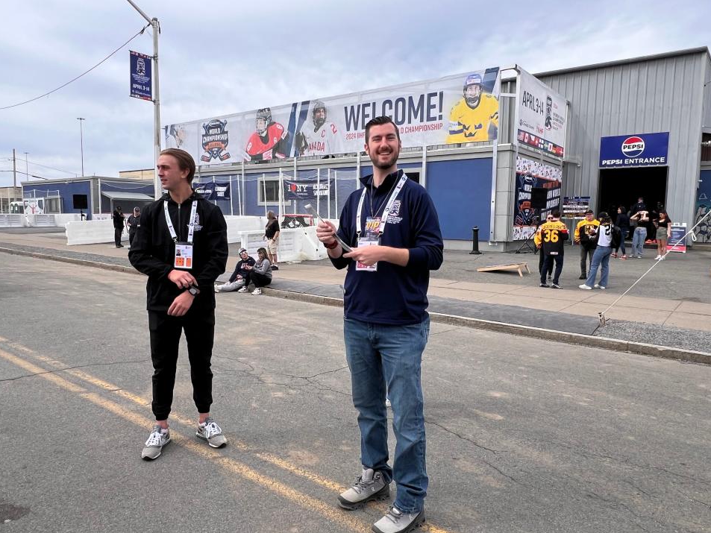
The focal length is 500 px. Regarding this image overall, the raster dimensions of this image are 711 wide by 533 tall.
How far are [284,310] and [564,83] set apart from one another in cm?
2232

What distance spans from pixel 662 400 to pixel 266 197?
23.3m

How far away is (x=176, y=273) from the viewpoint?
3.28 metres

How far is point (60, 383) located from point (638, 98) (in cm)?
2604

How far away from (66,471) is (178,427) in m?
0.85

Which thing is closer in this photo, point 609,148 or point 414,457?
point 414,457

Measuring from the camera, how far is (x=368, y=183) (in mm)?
2770

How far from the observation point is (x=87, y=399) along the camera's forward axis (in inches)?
173

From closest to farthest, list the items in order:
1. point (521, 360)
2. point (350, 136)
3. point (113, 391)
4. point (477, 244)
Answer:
point (113, 391)
point (521, 360)
point (477, 244)
point (350, 136)

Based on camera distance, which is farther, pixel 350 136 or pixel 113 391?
pixel 350 136

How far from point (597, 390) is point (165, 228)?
432cm

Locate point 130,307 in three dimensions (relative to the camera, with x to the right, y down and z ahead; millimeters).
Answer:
(-3944, 718, 8824)

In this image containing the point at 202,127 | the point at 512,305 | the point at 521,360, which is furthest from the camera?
the point at 202,127

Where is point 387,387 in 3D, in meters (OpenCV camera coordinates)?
(0.17, 0.64, 2.68)

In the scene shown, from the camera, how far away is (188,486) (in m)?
3.05

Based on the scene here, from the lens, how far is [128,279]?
42.5 ft

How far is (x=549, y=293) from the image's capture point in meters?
10.8

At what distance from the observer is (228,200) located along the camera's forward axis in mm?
27637

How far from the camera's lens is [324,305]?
10.00 metres

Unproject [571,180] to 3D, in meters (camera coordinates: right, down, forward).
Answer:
(10.73, -4.27, 25.12)

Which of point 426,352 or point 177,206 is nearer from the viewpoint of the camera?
point 177,206

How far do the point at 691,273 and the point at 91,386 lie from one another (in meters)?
14.7

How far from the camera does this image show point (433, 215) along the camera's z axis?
2.56 meters
